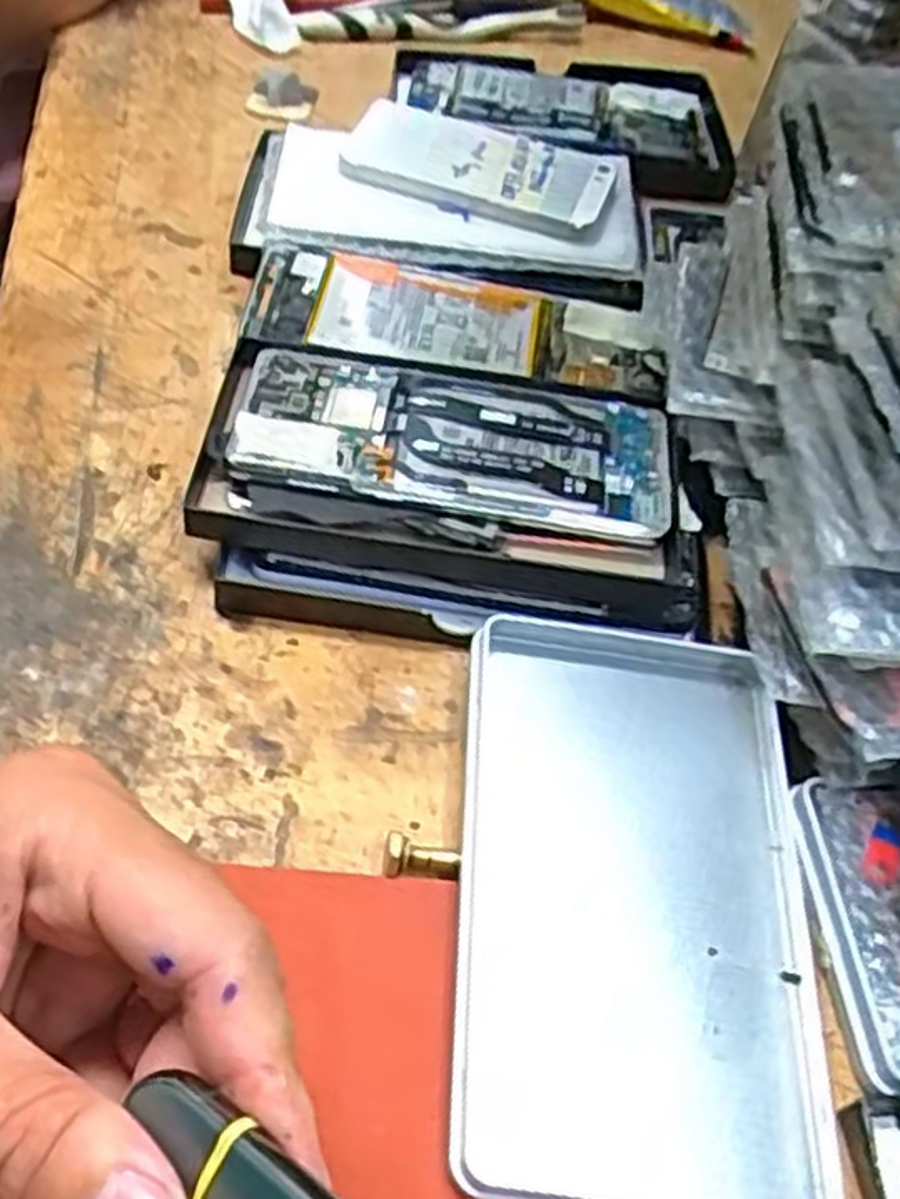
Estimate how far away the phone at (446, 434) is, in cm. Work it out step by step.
Edges: (232, 411), (672, 482)
Physical size parallel to the image plane ≈ 16.7 cm
Size in pixels = √((672 - 232)² + (482 - 411)²) = 446 px
Focal length ≈ 1070 px
Distance from the camera = focal length · physical size / size in pixels = 1070 · 16.7 / 446 = 40.1 cm
